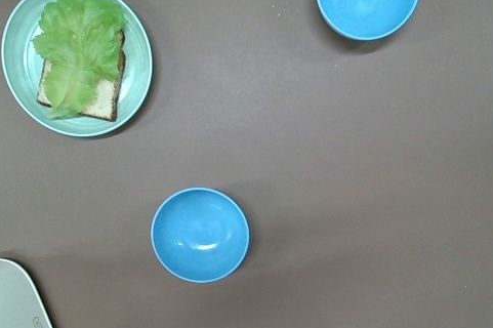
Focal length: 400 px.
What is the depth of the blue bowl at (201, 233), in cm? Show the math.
Actual size ≈ 13.6 cm
Edges: (151, 235), (248, 235)
Size in the image = 248 − 151 = 97 px
Depth = focal length × actual size ÷ size in the image = 400 × 13.6 ÷ 97 = 56.1 cm
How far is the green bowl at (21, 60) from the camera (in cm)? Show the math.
Actual size ≈ 20.0 cm
Edges: (25, 110), (128, 7)
Size in the image = √((128 − 25)² + (110 − 7)²) = 146 px
Depth = focal length × actual size ÷ size in the image = 400 × 20.0 ÷ 146 = 54.8 cm
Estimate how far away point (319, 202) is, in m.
0.601
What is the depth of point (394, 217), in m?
0.607
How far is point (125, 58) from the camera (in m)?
0.552
